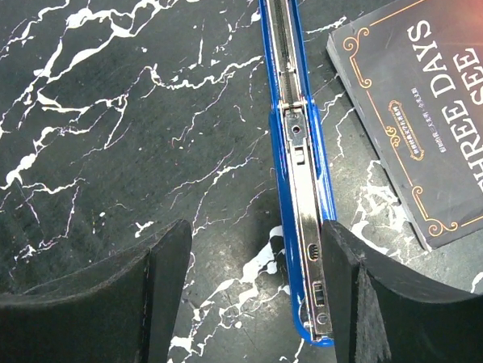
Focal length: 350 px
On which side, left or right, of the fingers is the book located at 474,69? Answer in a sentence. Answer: To bring the tool in line with the book located at 474,69, nudge it right.
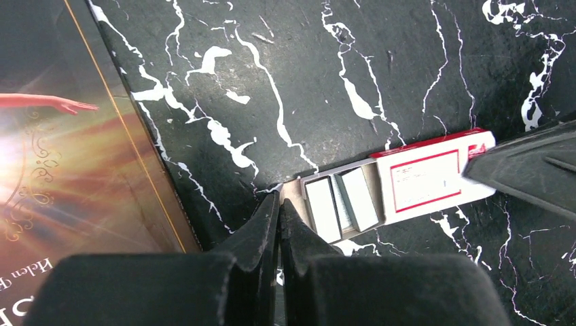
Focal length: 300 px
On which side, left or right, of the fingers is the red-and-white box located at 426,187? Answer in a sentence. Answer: To bring the tool in line with the red-and-white box located at 426,187, nudge it right.
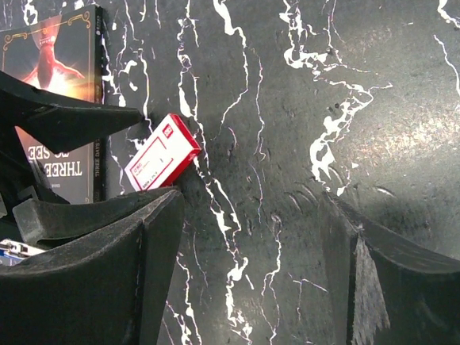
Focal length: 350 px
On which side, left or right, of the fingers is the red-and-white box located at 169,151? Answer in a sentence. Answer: To bring the tool in line with the red-and-white box located at 169,151, nudge it left.
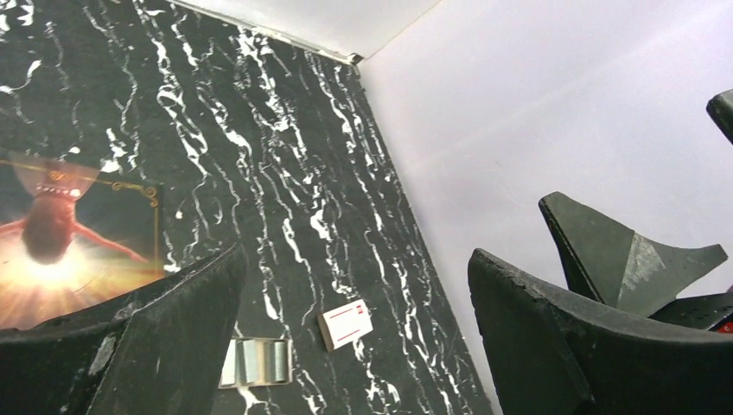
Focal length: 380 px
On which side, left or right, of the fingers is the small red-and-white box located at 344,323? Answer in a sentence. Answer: To bring the tool in line with the small red-and-white box located at 344,323, nudge it left.
